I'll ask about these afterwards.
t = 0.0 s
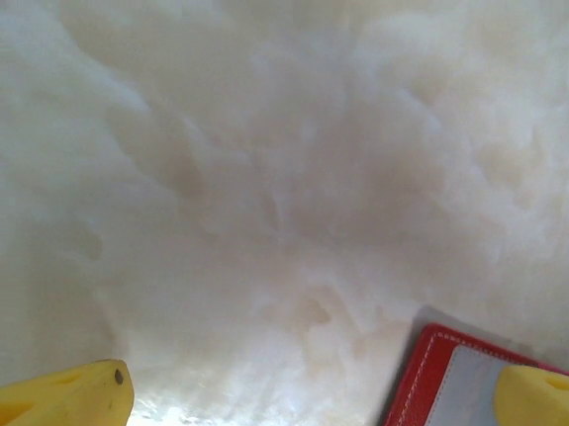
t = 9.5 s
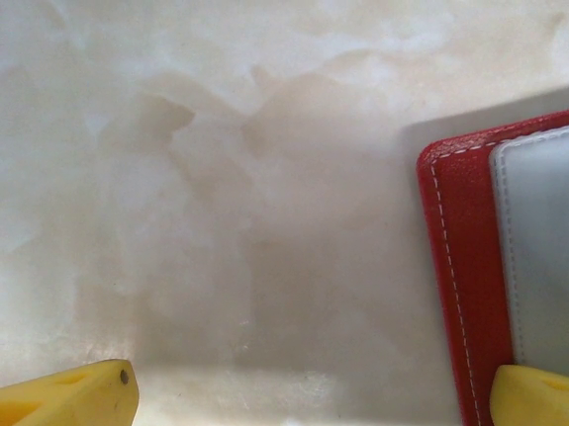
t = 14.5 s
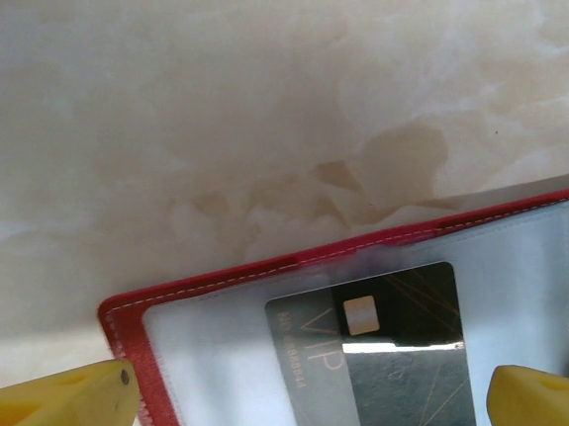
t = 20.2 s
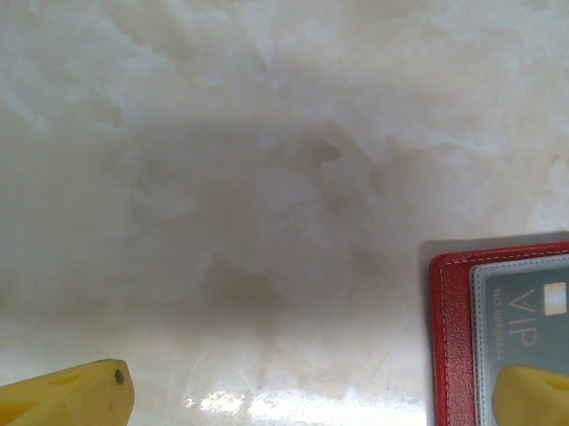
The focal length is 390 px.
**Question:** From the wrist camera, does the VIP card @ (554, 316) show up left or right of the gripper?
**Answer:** My answer: right.

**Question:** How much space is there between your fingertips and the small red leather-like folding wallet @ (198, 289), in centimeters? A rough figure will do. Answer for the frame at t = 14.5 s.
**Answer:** Roughly 4 cm.

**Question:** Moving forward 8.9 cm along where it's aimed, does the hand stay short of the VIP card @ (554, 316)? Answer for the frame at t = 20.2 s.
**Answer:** no

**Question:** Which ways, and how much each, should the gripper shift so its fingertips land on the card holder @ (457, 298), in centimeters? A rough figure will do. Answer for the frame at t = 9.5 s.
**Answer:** It needs 3 cm right, 2 cm up and 1 cm forward.

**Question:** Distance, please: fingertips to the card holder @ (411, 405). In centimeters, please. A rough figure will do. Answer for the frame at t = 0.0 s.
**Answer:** Approximately 6 cm.

